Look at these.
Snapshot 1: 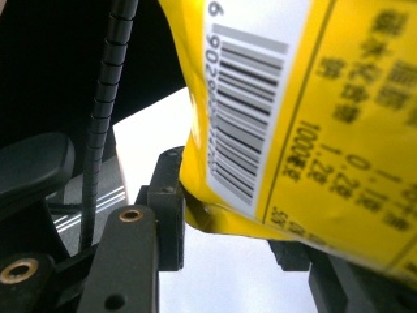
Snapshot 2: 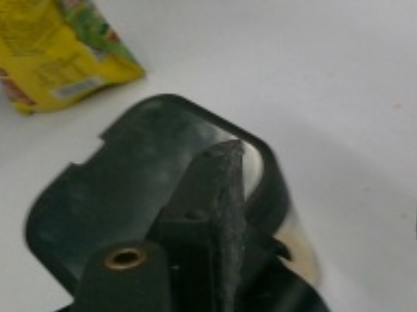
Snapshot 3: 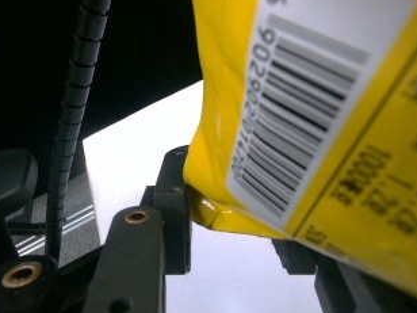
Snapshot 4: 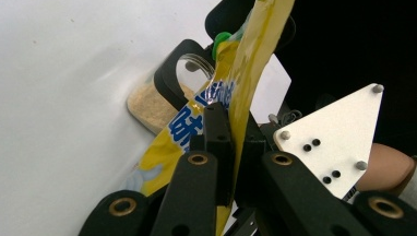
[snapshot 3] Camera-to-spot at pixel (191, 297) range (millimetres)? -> around 199 mm
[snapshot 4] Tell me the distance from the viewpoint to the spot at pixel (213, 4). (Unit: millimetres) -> around 431 mm
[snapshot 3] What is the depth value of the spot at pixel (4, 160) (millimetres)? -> around 265 mm
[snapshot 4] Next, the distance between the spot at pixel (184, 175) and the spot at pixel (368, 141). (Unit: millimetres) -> around 127 mm
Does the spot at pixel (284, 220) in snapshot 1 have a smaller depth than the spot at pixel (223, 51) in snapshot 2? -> yes
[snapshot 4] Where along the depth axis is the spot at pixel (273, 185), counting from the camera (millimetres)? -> around 66 mm
